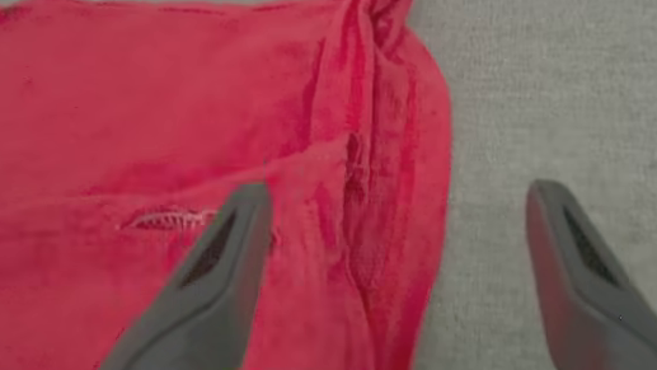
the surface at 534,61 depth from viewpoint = 22.9 centimeters
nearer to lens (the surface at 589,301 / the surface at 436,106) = the surface at 589,301
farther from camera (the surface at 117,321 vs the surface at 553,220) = the surface at 117,321
